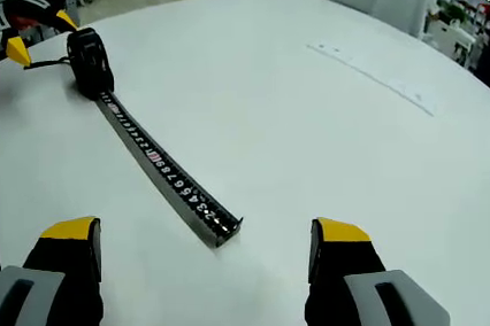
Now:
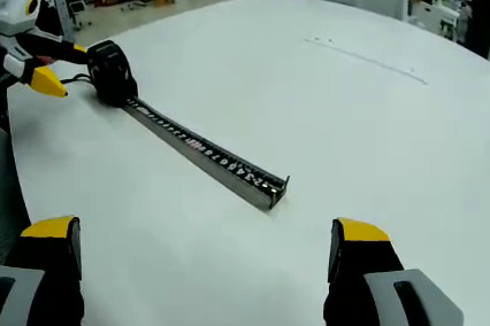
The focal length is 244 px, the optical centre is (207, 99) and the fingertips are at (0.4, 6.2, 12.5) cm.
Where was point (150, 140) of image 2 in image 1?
[113, 142]
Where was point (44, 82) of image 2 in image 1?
[15, 54]
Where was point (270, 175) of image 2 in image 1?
[224, 209]
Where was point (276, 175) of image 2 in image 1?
[233, 208]
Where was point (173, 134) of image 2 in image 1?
[135, 141]
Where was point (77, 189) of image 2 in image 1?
[38, 180]
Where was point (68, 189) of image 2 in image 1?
[30, 178]
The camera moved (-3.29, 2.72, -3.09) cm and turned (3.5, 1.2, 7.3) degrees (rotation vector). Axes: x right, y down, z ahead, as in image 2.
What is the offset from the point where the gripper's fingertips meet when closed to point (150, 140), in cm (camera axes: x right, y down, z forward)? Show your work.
Same point in image 1: (113, 142)
Lens distortion: too large to triangulate
Depth ≈ 26.8 cm
Right of the camera ≈ -6.5 cm
Down from the camera ≈ 4.7 cm
From the fingertips = (right, down, depth) - fingertips = (-6.5, 4.7, 26.8) - (0.4, 6.2, 12.5) = (-6.9, -1.5, 14.3) cm
If I closed now, would that point be between the fingertips? no
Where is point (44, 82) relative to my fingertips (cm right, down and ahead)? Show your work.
Same point in image 1: (15, 54)
Lens distortion: too large to triangulate
Depth ≈ 22.7 cm
Right of the camera ≈ -18.2 cm
Down from the camera ≈ -1.9 cm
From the fingertips = (right, down, depth) - fingertips = (-18.2, -1.9, 22.7) - (0.4, 6.2, 12.5) = (-18.6, -8.1, 10.2) cm
If I closed now, would that point be between the fingertips? no
